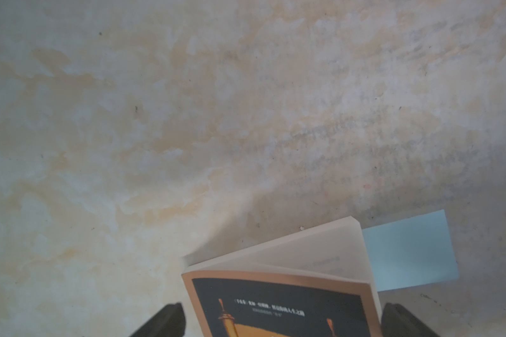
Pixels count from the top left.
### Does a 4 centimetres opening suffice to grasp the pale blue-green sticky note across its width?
nope

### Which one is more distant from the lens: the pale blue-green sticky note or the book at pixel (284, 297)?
pale blue-green sticky note

